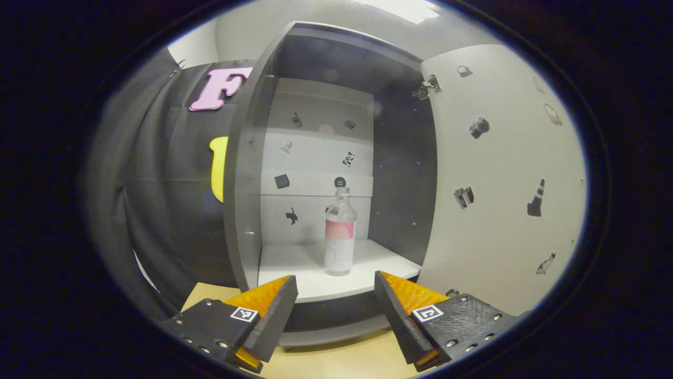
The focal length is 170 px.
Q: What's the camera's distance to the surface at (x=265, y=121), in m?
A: 0.362
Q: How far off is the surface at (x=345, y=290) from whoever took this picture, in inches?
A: 10.6
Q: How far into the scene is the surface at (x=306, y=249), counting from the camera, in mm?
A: 460
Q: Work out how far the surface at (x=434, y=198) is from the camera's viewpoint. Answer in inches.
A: 12.5
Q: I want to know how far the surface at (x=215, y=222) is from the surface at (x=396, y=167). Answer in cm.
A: 70.6
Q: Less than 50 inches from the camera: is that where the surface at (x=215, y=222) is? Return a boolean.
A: True
